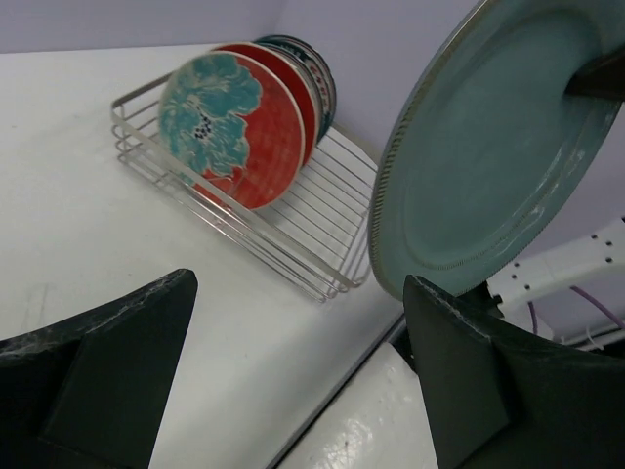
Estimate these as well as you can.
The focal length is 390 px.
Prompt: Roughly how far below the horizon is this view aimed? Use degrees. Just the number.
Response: 44

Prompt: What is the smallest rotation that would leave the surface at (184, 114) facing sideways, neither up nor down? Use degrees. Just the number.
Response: 18

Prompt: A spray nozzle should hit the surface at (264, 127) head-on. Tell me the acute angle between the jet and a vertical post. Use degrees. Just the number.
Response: 79

